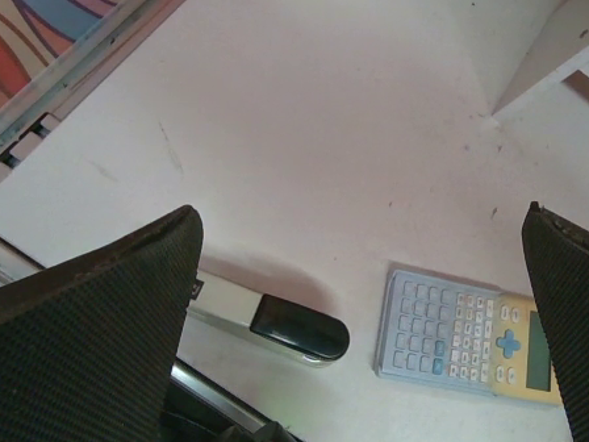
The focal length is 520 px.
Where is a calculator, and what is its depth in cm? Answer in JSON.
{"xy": [450, 333], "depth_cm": 39.9}
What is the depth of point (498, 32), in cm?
52.8
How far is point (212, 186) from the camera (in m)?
0.399
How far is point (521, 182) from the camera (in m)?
0.480
